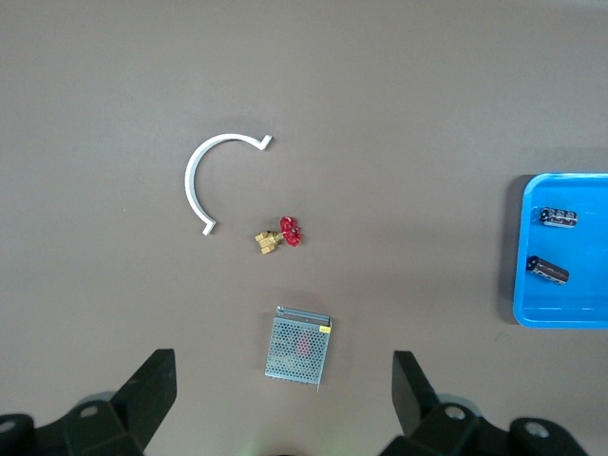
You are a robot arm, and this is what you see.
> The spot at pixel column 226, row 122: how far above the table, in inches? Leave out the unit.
0
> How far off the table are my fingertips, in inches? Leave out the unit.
19
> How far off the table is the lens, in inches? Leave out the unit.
25
